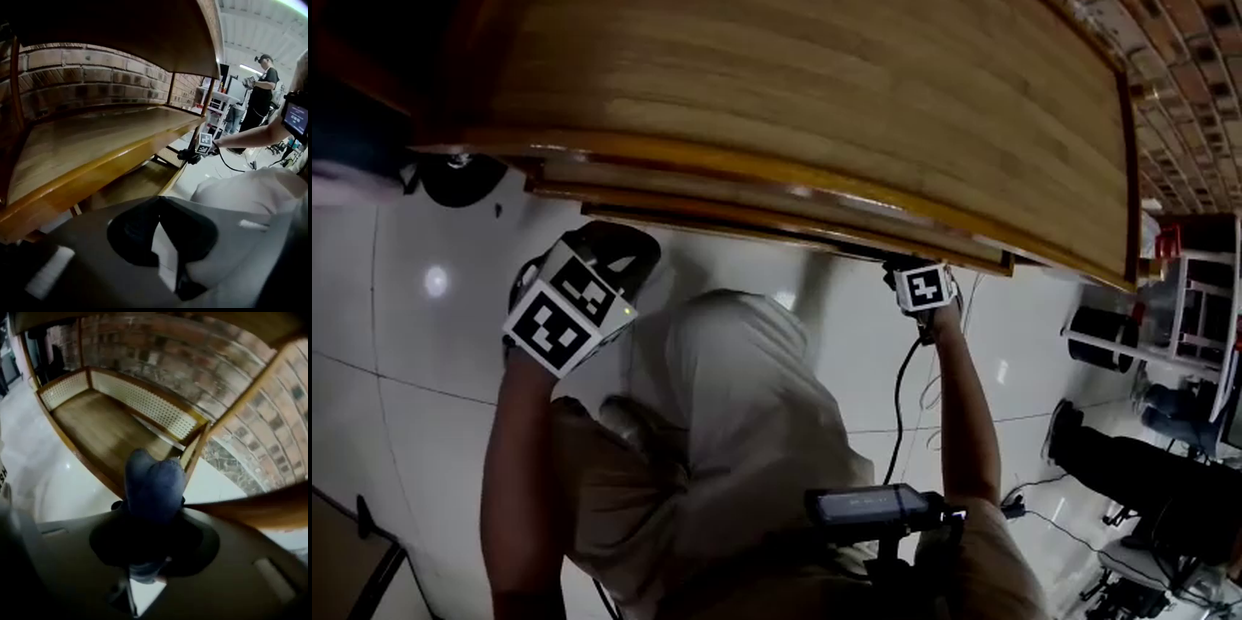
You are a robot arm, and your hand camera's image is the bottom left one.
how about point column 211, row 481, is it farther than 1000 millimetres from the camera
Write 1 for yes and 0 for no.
0
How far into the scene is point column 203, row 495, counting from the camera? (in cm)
40.9 centimetres
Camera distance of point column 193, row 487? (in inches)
16.5 inches
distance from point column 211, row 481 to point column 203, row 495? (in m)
0.087 metres
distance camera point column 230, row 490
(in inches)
16.4 inches
